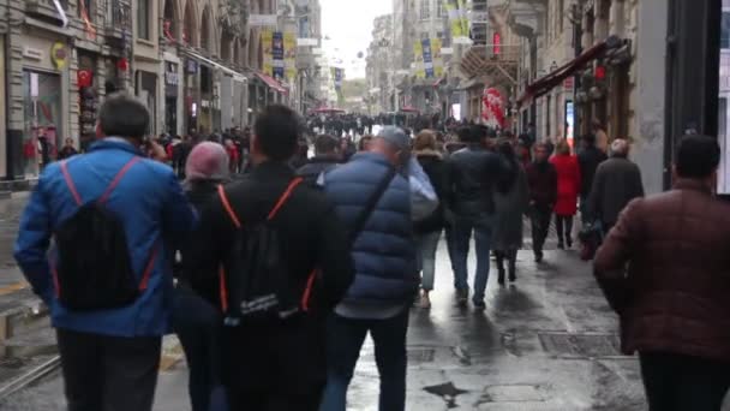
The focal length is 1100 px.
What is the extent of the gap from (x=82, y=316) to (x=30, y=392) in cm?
317

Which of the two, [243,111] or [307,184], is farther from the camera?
[243,111]

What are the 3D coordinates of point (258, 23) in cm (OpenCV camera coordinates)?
(-500, -855, 5169)

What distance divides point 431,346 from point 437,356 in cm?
37

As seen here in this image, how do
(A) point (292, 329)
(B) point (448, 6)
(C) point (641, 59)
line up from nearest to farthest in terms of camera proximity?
(A) point (292, 329)
(C) point (641, 59)
(B) point (448, 6)

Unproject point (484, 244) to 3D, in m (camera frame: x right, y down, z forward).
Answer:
(1.22, 0.40, 11.23)

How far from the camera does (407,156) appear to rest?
6.76 metres

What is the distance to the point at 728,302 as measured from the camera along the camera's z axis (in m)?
4.54

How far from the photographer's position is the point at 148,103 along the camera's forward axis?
1629 inches

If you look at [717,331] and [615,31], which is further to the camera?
[615,31]

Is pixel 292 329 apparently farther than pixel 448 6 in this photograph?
No

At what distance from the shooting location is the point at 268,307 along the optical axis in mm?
4090

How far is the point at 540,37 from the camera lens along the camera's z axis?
39344 mm

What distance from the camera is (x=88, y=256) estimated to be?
4488mm

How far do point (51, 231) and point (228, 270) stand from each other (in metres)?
0.94

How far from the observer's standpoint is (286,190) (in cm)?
420

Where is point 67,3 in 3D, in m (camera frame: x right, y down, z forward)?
(-8.83, -6.01, 32.66)

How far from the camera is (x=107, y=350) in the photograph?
462 cm

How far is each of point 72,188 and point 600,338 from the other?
19.8 feet

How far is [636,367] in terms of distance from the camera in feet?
27.3

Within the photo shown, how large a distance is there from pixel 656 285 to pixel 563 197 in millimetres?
11728

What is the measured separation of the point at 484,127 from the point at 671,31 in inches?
86.3

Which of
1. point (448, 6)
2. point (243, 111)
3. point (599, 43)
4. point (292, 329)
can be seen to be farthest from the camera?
point (243, 111)
